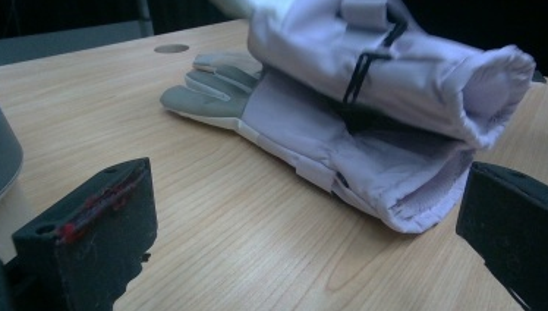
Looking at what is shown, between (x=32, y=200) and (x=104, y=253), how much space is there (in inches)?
6.66

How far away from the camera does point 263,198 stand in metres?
0.197

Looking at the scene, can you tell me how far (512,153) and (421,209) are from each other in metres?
0.130

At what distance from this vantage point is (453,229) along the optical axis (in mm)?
177

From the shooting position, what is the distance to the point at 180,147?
245 mm

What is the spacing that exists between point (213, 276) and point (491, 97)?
16.8cm

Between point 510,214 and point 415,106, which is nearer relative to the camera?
point 510,214

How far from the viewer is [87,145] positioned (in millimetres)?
246

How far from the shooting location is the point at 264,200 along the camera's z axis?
19.6cm

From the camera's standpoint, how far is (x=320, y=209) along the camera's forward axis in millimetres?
190

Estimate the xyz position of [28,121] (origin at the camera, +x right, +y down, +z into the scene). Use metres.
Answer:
(-0.214, -0.030, 0.278)

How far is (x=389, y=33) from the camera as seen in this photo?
17.6 centimetres

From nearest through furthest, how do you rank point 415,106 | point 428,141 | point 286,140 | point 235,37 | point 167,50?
1. point 415,106
2. point 428,141
3. point 286,140
4. point 167,50
5. point 235,37

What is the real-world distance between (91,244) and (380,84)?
0.154 meters

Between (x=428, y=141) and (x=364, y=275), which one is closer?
(x=364, y=275)

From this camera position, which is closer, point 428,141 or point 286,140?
point 428,141

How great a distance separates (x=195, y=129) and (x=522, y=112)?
312 millimetres

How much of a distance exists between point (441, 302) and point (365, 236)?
0.047m

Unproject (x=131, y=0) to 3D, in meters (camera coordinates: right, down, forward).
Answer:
(-0.428, -0.464, 0.961)

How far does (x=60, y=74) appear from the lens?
0.379m

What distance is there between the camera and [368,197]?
169 millimetres

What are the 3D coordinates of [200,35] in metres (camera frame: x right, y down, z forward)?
(-0.124, -0.201, 0.539)

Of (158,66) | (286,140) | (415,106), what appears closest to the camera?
(415,106)
